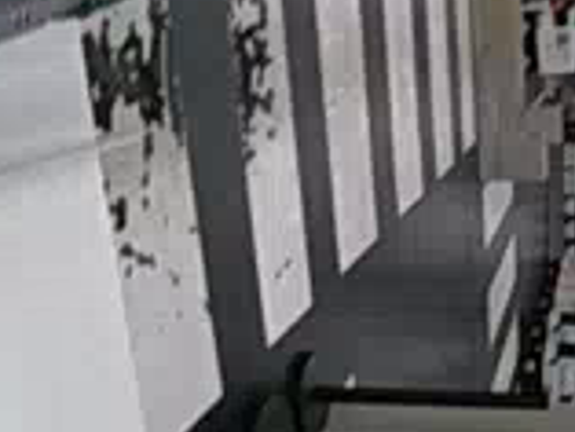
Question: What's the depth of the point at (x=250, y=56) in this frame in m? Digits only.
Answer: 2.56

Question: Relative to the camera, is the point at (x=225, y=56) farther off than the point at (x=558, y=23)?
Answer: no

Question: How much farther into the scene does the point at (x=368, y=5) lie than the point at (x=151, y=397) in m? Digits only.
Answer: 1.61

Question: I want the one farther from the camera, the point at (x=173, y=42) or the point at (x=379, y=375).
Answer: point at (x=379, y=375)

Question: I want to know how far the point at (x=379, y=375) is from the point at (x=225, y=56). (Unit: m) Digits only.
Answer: 1.97

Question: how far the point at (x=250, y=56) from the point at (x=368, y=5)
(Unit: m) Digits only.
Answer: 1.28

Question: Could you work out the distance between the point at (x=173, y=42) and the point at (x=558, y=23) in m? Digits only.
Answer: 7.47

